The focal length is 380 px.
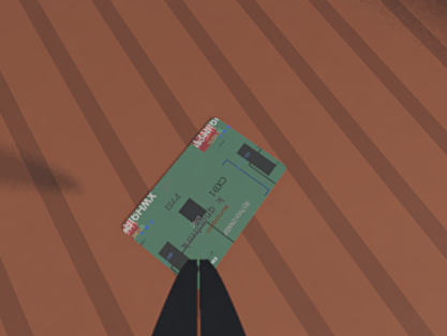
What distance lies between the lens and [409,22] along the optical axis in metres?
0.259

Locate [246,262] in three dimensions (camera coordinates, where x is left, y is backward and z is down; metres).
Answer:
(-0.012, -0.206, 0.050)

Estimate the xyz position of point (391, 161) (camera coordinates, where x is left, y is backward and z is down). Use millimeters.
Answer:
(-99, -227, -4)

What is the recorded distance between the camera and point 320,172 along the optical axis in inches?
8.78

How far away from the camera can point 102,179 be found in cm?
21.5

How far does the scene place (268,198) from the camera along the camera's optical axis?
0.217 meters

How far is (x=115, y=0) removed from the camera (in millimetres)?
253

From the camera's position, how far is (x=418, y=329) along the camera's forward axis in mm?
201

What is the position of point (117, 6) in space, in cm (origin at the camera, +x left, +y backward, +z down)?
(7.4, -25.2, -11.2)

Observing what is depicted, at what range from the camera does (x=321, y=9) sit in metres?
0.259

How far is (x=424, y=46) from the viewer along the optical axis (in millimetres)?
253

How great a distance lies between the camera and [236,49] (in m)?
0.246
